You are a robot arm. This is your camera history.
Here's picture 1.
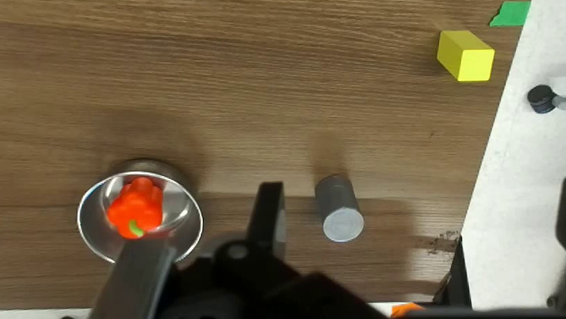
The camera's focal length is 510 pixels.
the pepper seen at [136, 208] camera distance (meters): 0.51
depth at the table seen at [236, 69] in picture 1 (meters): 0.50
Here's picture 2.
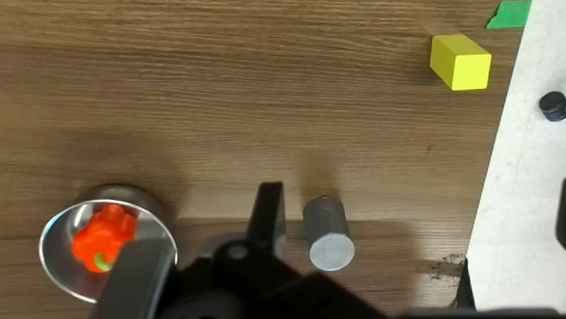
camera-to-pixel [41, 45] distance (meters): 0.44
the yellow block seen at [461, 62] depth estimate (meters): 0.40
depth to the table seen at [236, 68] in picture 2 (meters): 0.45
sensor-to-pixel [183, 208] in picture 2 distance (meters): 0.52
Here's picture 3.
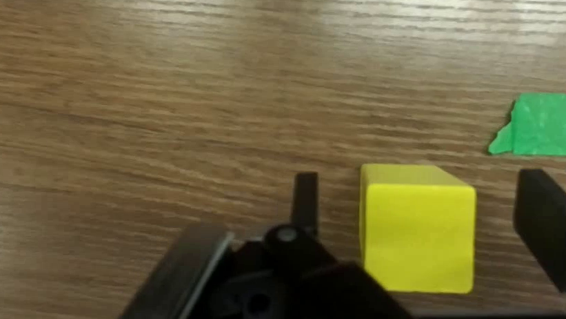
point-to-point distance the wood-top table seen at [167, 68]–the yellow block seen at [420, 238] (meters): 0.12
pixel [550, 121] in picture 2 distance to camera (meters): 1.26
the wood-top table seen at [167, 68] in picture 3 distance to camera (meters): 0.21
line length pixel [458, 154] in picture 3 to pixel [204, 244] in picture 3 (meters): 0.12
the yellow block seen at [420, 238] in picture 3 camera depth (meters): 0.15
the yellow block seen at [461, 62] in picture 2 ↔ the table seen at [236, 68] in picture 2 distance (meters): 0.19
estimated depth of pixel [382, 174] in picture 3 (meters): 0.17
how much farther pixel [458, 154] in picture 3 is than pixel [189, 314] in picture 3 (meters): 0.10
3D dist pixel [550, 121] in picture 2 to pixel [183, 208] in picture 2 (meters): 1.10
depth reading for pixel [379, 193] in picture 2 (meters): 0.53
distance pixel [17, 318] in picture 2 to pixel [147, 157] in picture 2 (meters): 0.25
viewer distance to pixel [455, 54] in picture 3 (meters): 0.19
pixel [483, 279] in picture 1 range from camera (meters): 1.66
